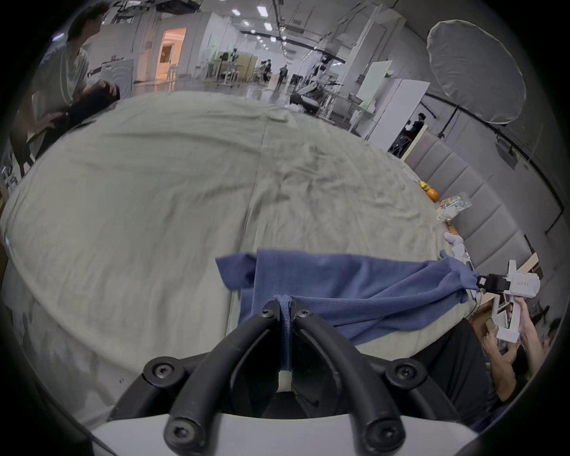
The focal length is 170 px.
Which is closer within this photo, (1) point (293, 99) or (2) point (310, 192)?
(2) point (310, 192)

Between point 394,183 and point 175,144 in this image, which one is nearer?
point 175,144

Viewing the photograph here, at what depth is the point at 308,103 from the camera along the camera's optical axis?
3.110 meters

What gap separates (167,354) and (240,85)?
632.5cm

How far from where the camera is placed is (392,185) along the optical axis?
1.951 ft

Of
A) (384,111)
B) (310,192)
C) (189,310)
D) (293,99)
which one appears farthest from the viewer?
(293,99)

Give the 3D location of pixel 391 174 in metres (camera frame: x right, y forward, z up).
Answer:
(0.519, 0.698, 0.266)

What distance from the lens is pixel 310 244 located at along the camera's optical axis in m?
0.252

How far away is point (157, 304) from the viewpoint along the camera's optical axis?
0.433ft

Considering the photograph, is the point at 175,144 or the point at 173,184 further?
the point at 175,144

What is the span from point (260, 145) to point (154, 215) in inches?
12.46

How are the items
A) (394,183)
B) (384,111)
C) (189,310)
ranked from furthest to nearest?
(384,111) > (394,183) > (189,310)

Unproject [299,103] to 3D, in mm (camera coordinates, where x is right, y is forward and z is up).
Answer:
(306, 3116, 2795)

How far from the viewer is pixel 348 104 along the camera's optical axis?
12.714ft

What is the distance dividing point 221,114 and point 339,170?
0.459 m

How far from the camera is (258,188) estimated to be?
11.52 inches

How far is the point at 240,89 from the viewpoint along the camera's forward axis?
3.663 meters

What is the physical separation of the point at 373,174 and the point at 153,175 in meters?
0.672

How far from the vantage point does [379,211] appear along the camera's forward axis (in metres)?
0.406

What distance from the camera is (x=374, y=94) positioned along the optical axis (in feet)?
8.506

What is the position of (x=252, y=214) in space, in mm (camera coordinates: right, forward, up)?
(-49, 251, 21)

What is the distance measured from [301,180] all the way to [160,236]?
287mm

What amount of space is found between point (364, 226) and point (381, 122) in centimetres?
361.0
